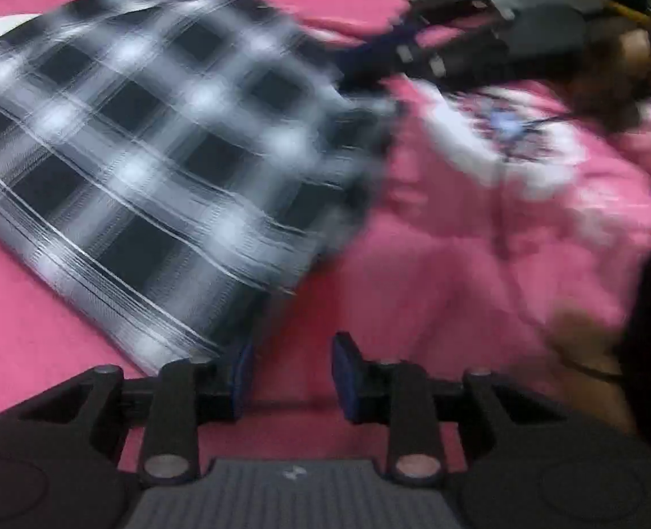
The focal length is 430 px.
- front-most of the plaid garment at x=141, y=149, pixel x=216, y=30: plaid garment at x=141, y=149
- proximity winner pixel x=188, y=79 vs pixel x=316, y=83: pixel x=188, y=79
- viewer distance to pixel x=178, y=20 (cm): 27
- pixel x=595, y=147 depth (cm): 50
